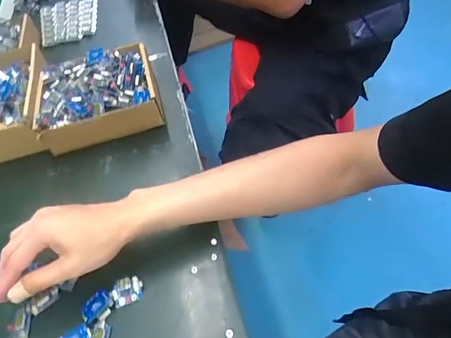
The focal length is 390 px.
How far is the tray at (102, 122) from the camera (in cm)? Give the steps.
Edge pixels: (34, 119), (156, 84)
Physical size ≈ 18.3 cm
Apparent size = √((156 - 34)² + (119 - 84)²) = 127 px
Depth = focal length · physical size / apparent size = 390 · 18.3 / 127 = 56.2 cm
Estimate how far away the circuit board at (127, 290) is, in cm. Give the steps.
Edge pixels: (111, 296), (143, 285)
Physical size ≈ 3.4 cm
Apparent size = √((143 - 111)² + (296 - 285)²) = 34 px
Depth = focal length · physical size / apparent size = 390 · 3.4 / 34 = 39.0 cm
